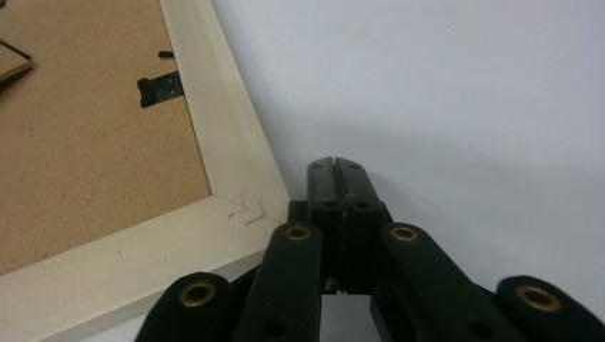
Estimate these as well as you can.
Prompt: Find the distance between the small black turn clip located at 160,89 and the camera. I need it in m. Answer in a sentence.
Response: Measured from the camera, the small black turn clip located at 160,89 is 0.164 meters away.

Prompt: Find the depth of the surface at 570,70. I need it in m. Answer in a sentence.
Response: The camera is separated from the surface at 570,70 by 0.140 meters.

Prompt: From the small black turn clip located at 160,89, how far is the surface at 129,49? I need it in m. Answer in a sentence.
Response: The distance separating the small black turn clip located at 160,89 and the surface at 129,49 is roughly 0.038 meters.

Prompt: The surface at 375,42 is how far from the camera? I need it in m. Answer in a sentence.
Response: Looking through the camera, the surface at 375,42 is about 0.155 meters away.

Prompt: Need to know the nearer one: the surface at 169,130 or the surface at 129,49. Answer in a sentence.
Response: Between the surface at 169,130 and the surface at 129,49, the one more in the foreground is the surface at 169,130.

Prompt: Need depth of the surface at 53,130 from the camera. I need it in m. Answer in a sentence.
Response: Looking through the camera, the surface at 53,130 is about 0.158 meters away.

Prompt: Can you tell how far the surface at 557,71 is from the camera? I need it in m. Answer in a sentence.
Response: In this image, the depth of the surface at 557,71 is roughly 0.140 meters.

Prompt: Determine whether the surface at 90,141 is located at a distance greater than 0.25 meters from the camera.
Response: No.

